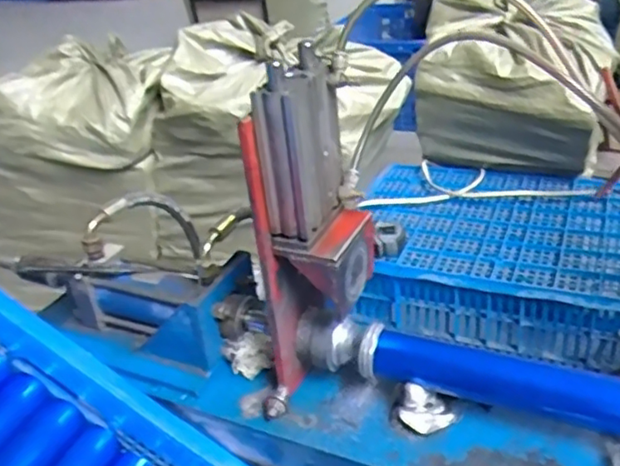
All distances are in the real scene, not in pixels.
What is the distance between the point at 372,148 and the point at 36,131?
0.666 metres

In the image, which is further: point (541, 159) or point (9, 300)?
point (541, 159)

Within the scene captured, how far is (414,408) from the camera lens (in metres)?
0.622

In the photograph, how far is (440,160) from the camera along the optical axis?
1398 millimetres

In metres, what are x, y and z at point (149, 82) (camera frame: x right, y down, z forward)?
(-0.291, -0.271, 1.120)

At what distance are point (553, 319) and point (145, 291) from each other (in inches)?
25.74

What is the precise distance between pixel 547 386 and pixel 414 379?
0.421ft

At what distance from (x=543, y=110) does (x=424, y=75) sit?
24.5 cm

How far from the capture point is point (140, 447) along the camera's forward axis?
0.727 m

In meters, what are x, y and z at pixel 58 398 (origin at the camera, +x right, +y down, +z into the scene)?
(-0.300, 0.197, 0.740)

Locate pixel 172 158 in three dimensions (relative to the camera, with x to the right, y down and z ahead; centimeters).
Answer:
(-26.1, -14.1, 117.5)

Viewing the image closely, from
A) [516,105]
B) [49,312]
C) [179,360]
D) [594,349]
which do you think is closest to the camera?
[179,360]

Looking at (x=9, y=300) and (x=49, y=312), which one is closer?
(x=9, y=300)

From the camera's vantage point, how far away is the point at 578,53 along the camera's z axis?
3.773 ft

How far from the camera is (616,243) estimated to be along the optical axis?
3.567 ft

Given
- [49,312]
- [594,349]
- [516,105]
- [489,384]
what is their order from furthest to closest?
1. [516,105]
2. [594,349]
3. [49,312]
4. [489,384]

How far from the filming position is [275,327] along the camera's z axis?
628mm

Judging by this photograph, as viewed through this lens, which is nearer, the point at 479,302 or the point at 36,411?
the point at 36,411

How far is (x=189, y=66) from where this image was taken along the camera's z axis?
1.168 meters

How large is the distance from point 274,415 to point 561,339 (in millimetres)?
589

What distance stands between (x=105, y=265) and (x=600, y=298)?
735 mm

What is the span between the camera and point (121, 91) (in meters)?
1.098

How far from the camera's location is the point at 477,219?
1.221 meters
